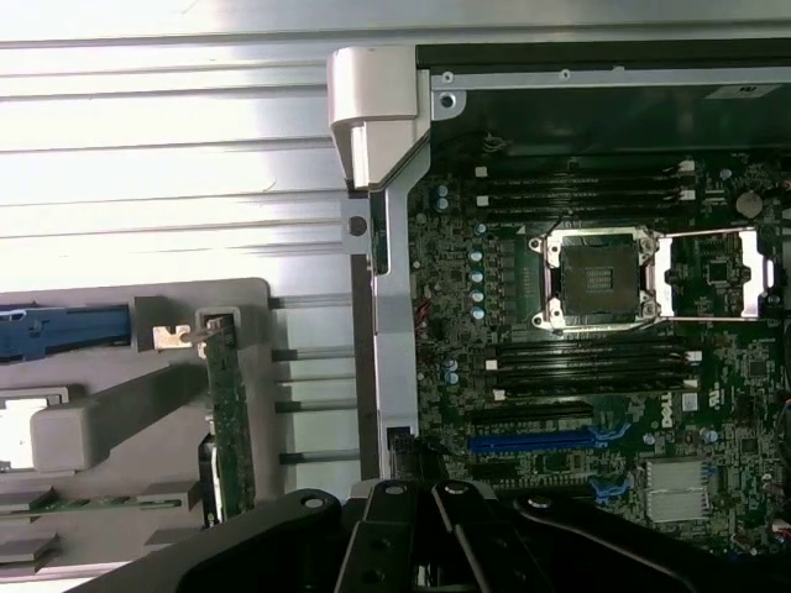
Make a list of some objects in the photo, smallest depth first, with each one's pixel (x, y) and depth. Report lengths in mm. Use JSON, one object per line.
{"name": "gray plastic part", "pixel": [78, 435], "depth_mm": 221}
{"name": "blue plastic part", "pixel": [35, 334], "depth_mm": 235}
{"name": "green circuit board", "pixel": [235, 472], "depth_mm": 312}
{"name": "gray plastic part", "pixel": [188, 492], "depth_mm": 341}
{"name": "gray plastic part", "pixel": [160, 539], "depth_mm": 348}
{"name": "blue plastic part", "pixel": [604, 491], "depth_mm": 350}
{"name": "open computer chassis", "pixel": [567, 276], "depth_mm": 353}
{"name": "blue plastic part", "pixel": [590, 437], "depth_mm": 353}
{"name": "green circuit board", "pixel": [532, 377], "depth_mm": 353}
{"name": "white square component", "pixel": [690, 400], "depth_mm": 359}

